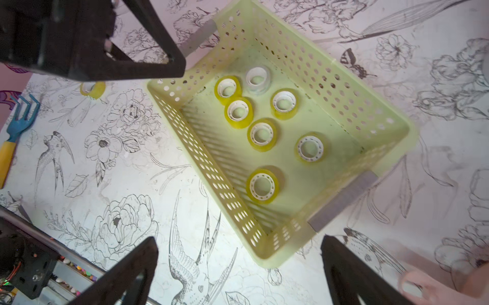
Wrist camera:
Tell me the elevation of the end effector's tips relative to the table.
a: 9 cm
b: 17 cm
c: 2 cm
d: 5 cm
b
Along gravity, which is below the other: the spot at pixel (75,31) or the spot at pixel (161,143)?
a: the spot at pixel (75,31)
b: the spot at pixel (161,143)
b
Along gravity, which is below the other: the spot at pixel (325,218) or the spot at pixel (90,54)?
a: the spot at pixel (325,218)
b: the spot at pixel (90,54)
a
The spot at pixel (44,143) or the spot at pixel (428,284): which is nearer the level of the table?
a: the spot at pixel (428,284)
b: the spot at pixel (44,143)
b
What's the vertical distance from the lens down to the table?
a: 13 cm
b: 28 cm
b
